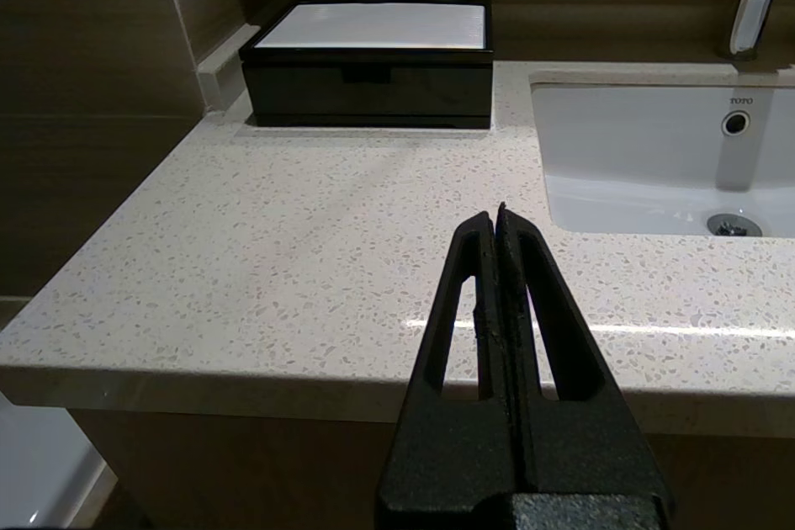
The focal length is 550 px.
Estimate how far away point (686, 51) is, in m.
0.65
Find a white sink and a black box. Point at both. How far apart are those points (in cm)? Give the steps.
White sink: at (634, 193), depth ≈ 67.6 cm
Black box: at (369, 75), depth ≈ 47.1 cm
Difference in the image plane ≈ 30.6 cm
Depth difference = 67.6 − 47.1 = 20.5 cm
Distance = √(difference in the image plane² + depth difference²) = √(30.6² + 20.5²) = 36.8 cm
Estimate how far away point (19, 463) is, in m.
0.50
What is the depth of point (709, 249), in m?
0.36
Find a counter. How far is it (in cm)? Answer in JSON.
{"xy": [289, 244], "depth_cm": 37.1}
